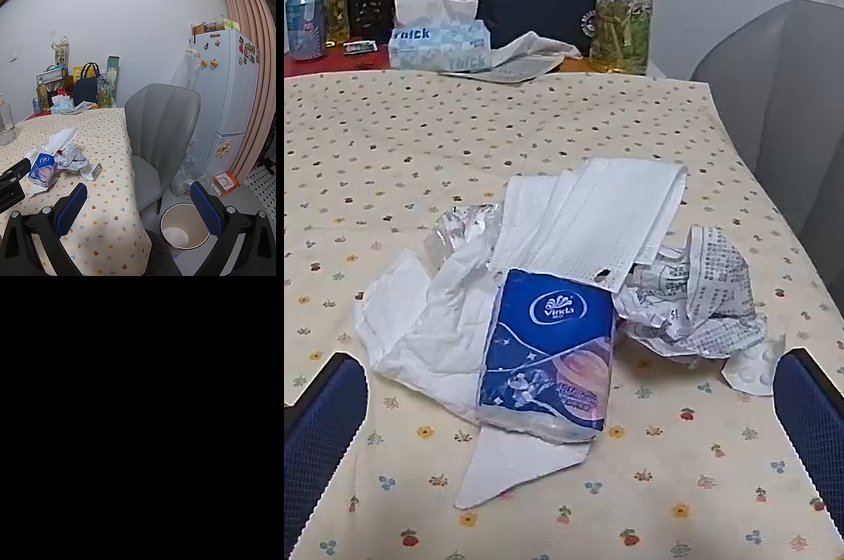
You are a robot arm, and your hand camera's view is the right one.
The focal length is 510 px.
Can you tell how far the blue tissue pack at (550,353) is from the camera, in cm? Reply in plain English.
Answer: Maybe 20.7 cm.
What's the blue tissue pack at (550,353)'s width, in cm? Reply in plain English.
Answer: 5.4 cm, roughly.
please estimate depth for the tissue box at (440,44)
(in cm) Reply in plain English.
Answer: 63.5 cm or so.
